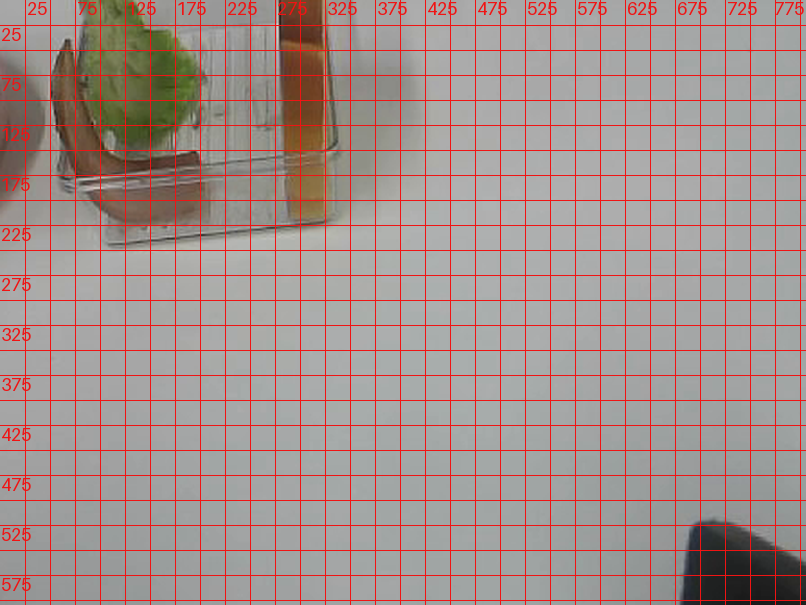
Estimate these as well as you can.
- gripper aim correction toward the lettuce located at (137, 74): left 90 mm and up 45 mm
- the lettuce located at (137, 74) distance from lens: 480 mm
